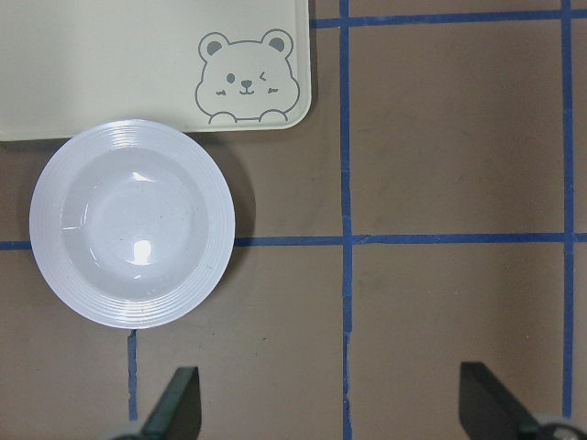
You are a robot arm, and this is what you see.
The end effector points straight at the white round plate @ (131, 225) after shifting 7.8 inches to the left and 0.9 inches up.
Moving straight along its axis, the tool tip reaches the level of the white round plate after 12.6 inches.
